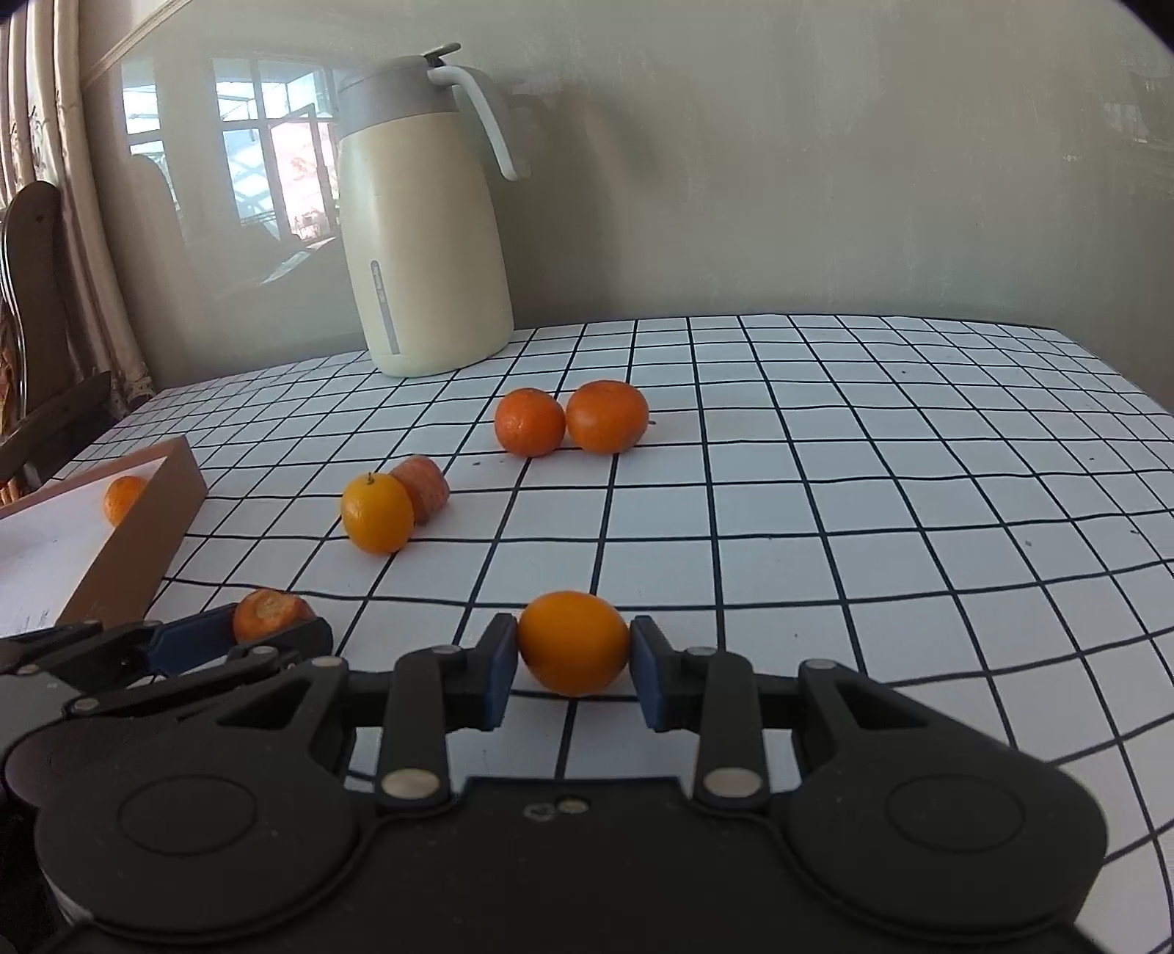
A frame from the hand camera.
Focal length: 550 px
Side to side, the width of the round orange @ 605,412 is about 43 mm.
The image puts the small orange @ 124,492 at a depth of 279 mm.
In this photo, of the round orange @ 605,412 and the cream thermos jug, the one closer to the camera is the round orange.
